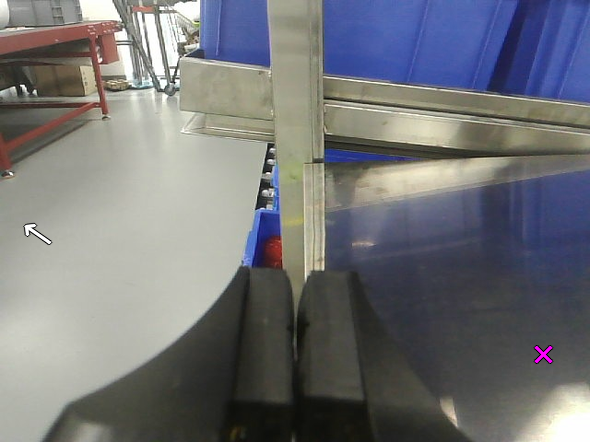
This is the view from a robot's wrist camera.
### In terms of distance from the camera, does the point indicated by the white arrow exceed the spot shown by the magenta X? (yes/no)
Yes.

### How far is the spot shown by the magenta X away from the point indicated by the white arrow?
~88.0in.

